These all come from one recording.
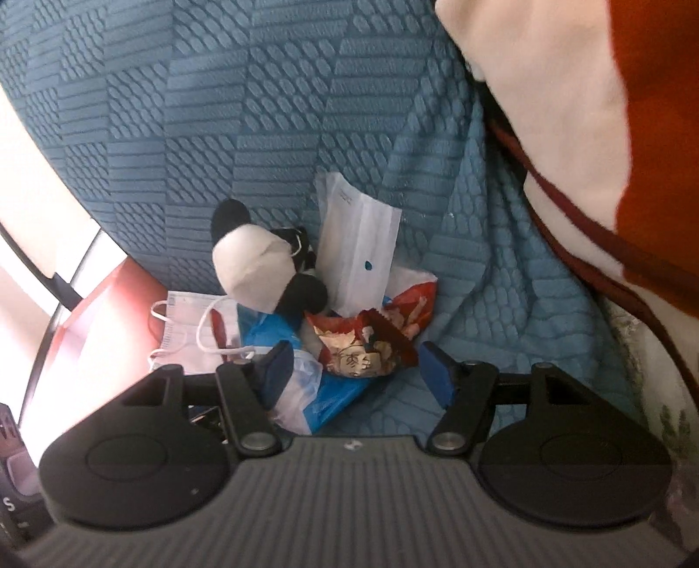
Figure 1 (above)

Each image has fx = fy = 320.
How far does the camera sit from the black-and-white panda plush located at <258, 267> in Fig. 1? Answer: 18.9 centimeters
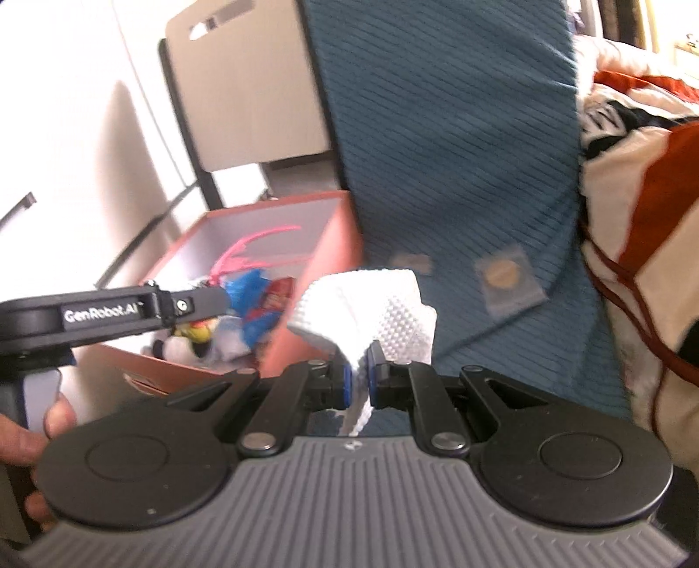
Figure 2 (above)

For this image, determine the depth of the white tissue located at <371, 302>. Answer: 14.5 centimeters
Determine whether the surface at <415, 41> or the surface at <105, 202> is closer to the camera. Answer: the surface at <415, 41>
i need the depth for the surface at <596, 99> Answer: 32.6 centimeters
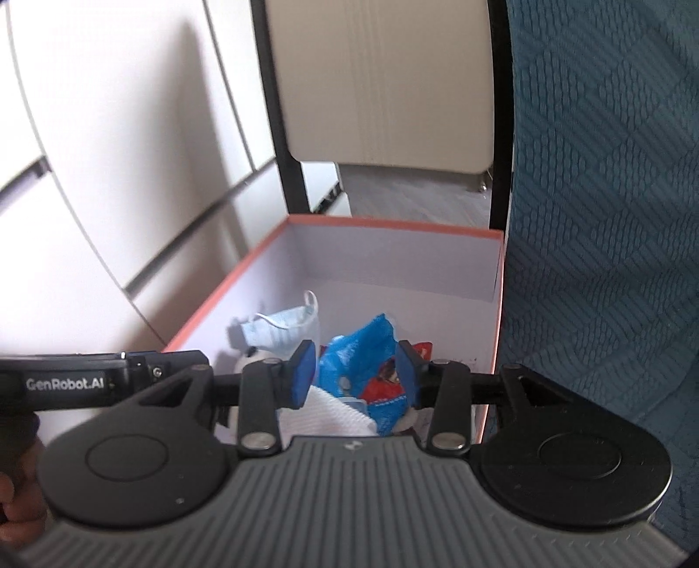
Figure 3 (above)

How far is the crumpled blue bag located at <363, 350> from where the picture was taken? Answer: 33.0 centimeters
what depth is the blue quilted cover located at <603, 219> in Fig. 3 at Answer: 28.4 centimeters
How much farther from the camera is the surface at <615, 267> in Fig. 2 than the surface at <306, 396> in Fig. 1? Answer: 10.8 centimeters
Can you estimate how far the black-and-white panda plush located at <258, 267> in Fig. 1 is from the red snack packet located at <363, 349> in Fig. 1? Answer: 8.0 centimeters
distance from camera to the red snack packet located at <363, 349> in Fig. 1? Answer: 16.6 centimeters
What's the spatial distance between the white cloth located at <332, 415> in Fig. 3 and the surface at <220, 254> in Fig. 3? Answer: 44.0 centimeters
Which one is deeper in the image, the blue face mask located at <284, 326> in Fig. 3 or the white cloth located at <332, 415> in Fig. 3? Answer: the blue face mask
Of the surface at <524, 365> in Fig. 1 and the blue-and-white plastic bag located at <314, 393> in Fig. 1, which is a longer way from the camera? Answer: the blue-and-white plastic bag located at <314, 393> in Fig. 1
